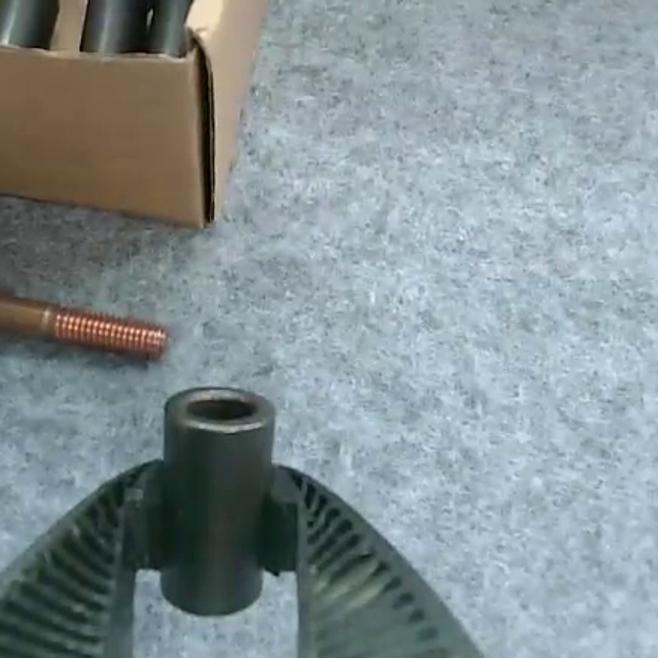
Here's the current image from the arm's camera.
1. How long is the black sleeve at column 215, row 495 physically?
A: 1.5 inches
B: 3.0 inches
A: 1.5 inches
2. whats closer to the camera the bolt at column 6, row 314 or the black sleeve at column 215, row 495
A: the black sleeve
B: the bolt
A: the black sleeve
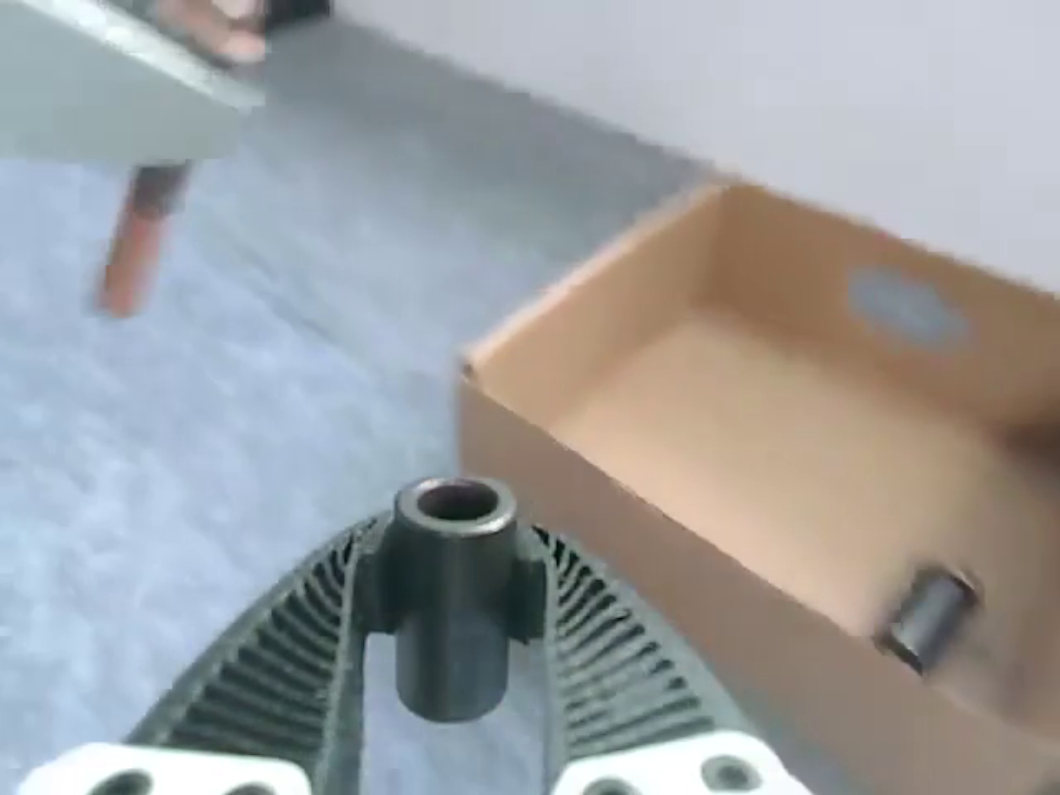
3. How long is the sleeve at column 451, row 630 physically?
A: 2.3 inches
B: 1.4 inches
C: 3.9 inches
B: 1.4 inches
